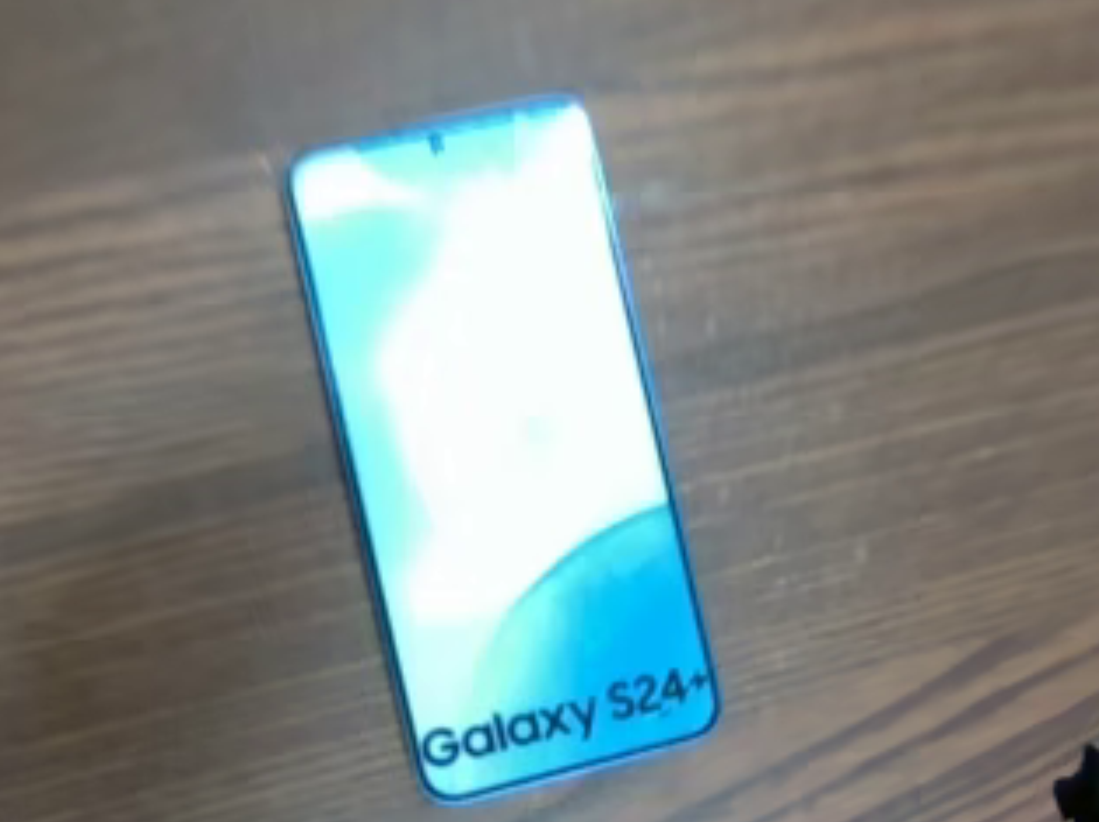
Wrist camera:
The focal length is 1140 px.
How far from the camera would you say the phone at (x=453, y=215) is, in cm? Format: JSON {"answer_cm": 27.5}
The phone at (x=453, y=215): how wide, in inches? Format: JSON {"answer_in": 3.0}
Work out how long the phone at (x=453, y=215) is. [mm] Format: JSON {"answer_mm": 158}
